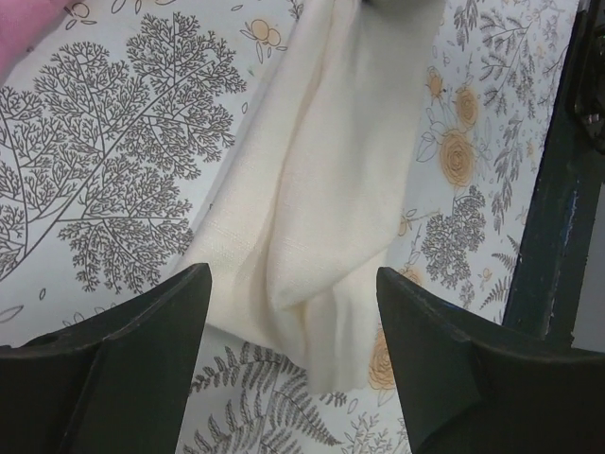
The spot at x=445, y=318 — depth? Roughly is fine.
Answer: About 9 cm.
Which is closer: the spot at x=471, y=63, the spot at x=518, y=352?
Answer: The spot at x=518, y=352 is closer.
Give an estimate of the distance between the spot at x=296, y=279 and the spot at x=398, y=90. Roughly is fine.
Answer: About 12 cm.
